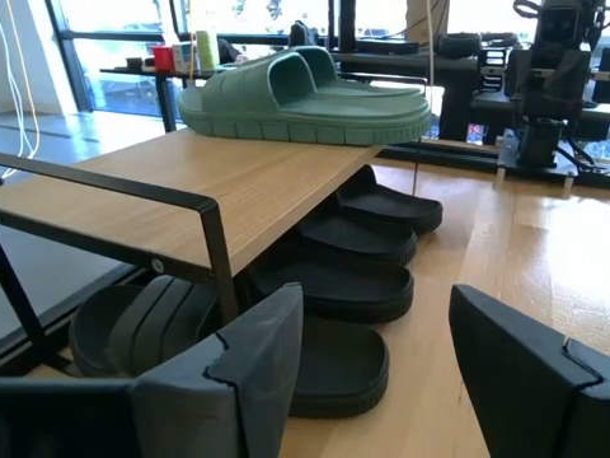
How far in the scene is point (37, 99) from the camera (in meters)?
4.01

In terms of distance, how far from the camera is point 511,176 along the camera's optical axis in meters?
0.67

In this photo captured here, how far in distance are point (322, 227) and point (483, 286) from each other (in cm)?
19.1

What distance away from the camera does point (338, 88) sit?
0.46m

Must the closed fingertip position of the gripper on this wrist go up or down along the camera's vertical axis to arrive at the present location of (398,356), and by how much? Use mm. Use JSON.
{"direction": "down", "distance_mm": 84}

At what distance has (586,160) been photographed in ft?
2.13

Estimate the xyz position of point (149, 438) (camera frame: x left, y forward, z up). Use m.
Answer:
(0.014, 0.038, -0.019)

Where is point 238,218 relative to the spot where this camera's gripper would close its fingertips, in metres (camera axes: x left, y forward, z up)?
(0.058, 0.137, 0.026)

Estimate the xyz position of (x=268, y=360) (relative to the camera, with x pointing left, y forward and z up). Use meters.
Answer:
(0.006, 0.072, -0.023)

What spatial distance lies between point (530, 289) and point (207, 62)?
7.644ft

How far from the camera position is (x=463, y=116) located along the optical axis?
97.4 centimetres

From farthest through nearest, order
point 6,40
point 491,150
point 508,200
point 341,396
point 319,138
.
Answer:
point 6,40 → point 491,150 → point 508,200 → point 319,138 → point 341,396

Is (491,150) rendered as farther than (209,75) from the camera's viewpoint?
No

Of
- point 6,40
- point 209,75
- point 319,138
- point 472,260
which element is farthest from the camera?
point 6,40

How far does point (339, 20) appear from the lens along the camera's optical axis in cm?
114.2

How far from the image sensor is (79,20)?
376.9cm

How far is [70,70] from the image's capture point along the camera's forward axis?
394.9cm

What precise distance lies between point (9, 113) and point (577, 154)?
4.80 meters

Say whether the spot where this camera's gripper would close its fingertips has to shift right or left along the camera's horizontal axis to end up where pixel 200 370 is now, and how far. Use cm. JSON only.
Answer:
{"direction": "left", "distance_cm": 3.6}

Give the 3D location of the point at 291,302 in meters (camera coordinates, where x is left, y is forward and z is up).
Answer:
(0.003, 0.092, -0.016)

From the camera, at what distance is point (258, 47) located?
10.724ft

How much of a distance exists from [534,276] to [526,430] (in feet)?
1.33

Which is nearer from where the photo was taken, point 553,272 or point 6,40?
point 553,272

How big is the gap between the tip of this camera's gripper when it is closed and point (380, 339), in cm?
22.4

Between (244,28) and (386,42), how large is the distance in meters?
2.52

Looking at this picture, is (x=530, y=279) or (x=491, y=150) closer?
(x=530, y=279)

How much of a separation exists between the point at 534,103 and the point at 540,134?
13.9 centimetres
